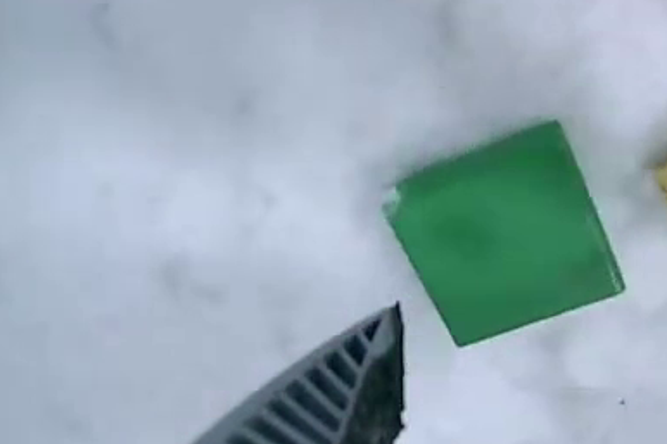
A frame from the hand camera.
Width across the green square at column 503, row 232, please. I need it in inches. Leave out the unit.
1.4
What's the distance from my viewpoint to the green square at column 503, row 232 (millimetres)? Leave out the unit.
140
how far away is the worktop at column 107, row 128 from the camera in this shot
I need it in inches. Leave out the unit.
5.6
